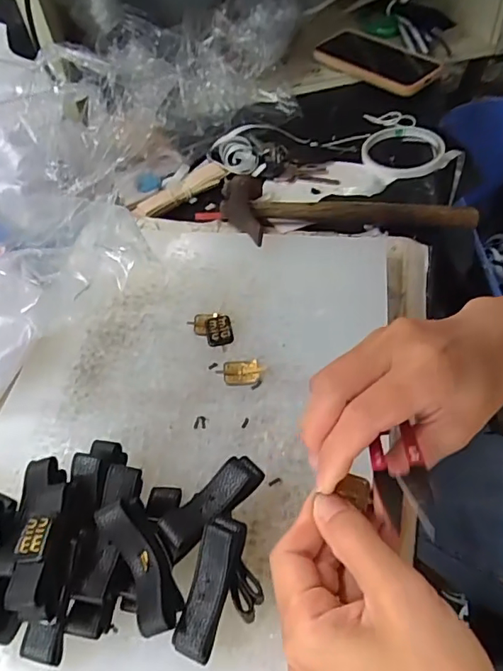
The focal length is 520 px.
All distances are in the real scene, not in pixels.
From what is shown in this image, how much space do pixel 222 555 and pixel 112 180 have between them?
1.270 ft

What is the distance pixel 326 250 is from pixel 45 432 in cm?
25.8

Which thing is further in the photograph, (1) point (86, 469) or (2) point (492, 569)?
(2) point (492, 569)

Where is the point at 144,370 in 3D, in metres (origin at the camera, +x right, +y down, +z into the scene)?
(-0.076, 0.025, 0.365)

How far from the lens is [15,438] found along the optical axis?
336 mm

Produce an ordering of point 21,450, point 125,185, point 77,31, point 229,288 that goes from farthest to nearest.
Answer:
point 77,31 > point 125,185 > point 229,288 > point 21,450

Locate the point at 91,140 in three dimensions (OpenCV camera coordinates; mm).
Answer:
(-134, -164, 436)

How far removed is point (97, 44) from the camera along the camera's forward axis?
2.069 feet

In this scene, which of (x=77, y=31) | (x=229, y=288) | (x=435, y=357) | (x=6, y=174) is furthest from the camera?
(x=77, y=31)

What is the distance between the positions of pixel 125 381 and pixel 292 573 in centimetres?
18.9

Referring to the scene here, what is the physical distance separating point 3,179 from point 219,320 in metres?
0.26

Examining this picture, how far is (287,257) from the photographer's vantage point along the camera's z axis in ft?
1.40

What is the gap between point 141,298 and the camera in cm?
40.9

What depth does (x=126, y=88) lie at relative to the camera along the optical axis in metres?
0.44

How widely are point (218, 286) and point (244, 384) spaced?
0.10m

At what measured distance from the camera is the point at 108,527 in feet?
0.84

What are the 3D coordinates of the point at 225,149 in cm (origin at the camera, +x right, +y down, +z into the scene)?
(-2.8, -20.4, 56.9)

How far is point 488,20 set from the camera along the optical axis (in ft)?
2.13

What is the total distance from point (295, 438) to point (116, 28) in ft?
1.78

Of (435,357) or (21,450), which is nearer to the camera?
(435,357)

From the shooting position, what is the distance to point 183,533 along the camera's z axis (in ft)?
0.85

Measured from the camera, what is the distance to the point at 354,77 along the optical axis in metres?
0.67
